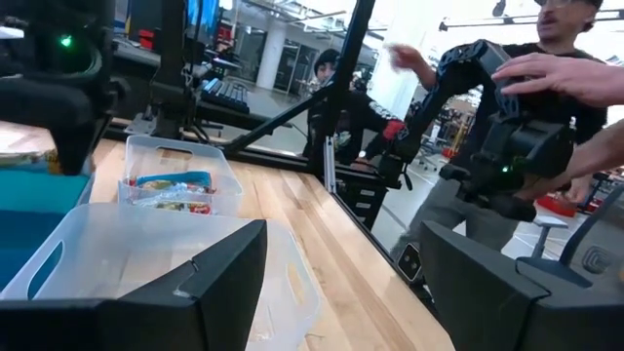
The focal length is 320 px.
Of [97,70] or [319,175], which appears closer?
[97,70]

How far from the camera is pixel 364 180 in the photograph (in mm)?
950

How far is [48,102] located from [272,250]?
0.264m

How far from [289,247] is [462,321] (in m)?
0.323

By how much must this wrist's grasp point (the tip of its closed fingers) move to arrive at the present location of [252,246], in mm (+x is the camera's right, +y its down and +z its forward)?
(-27, -1, -25)

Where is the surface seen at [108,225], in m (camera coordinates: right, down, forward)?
(-0.211, 0.048, 0.320)

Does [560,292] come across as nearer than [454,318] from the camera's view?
Yes

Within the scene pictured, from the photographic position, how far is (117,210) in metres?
0.318

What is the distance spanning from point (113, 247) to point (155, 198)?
0.091m

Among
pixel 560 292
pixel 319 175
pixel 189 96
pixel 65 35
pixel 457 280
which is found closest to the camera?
pixel 560 292

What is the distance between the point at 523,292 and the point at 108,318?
6.8 centimetres

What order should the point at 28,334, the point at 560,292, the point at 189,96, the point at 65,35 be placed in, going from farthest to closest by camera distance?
the point at 189,96 > the point at 65,35 > the point at 560,292 > the point at 28,334

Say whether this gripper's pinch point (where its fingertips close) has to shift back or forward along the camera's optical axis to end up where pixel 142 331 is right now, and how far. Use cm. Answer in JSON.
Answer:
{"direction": "back", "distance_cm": 7.0}

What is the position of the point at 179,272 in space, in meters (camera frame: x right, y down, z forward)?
(-0.029, 0.020, 0.067)

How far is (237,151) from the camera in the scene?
82.7 cm

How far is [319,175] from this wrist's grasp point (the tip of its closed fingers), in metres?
0.785

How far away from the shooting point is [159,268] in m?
0.345

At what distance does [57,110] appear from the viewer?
0.232 m

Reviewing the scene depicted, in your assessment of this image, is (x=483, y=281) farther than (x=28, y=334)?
Yes

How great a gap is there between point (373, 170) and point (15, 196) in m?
0.817

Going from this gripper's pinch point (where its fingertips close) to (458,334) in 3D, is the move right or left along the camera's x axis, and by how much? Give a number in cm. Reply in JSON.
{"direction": "right", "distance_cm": 2.7}

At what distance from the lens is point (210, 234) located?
36.2 centimetres

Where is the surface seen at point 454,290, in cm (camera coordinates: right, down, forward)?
(3.7, 2.9, 8.2)

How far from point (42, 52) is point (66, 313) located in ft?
0.933

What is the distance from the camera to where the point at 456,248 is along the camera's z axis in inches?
3.21

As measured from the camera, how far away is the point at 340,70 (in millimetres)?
780

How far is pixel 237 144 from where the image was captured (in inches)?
32.17
